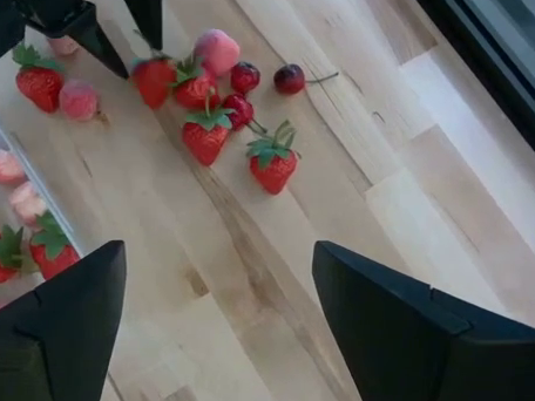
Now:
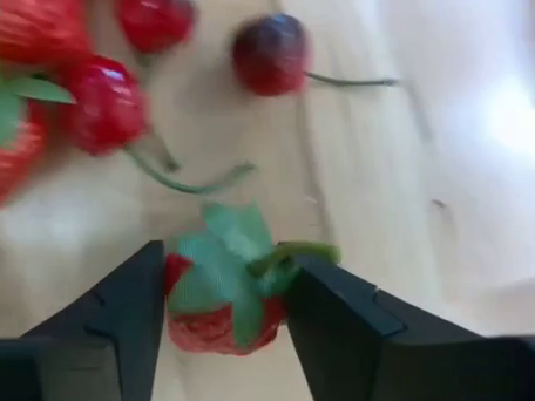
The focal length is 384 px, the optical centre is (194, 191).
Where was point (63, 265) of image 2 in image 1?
[241, 177]
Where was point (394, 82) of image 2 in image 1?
[338, 73]
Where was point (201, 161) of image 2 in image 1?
[276, 125]
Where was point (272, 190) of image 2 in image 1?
[307, 127]
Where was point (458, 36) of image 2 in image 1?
[357, 48]
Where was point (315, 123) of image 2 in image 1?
[314, 98]
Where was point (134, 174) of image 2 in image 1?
[254, 137]
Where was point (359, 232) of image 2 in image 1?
[346, 133]
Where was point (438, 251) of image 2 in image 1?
[381, 130]
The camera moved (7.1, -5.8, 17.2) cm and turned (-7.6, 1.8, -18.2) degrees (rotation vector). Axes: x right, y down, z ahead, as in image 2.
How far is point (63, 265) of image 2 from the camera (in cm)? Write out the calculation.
In image 1: (241, 177)
Lens distortion: small
Without the rotation = (241, 177) rotated by (7.6, -1.8, 18.2) degrees = (240, 140)
Disparity in x = 240 - 63 = 177 px
Pixels from centre = 240 - 194 = 46 px
Depth = (focal length * move right - pixels from centre * move ahead) / disparity = (384 * 7.1 - 46 * 17.2) / 177 = (2726.4 - 791.2) / 177 = 1935.2 / 177 = 10.9 cm
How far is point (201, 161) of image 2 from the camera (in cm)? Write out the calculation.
In image 1: (276, 125)
Lens distortion: small
Without the rotation = (276, 125) rotated by (7.6, -1.8, 18.2) degrees = (291, 101)
Disparity in x = 291 - 201 = 90 px
Pixels from centre = 291 - 194 = 97 px
Depth = (focal length * move right - pixels from centre * move ahead) / disparity = (384 * 7.1 - 97 * 17.2) / 90 = (2726.4 - 1668.4) / 90 = 1058 / 90 = 11.8 cm
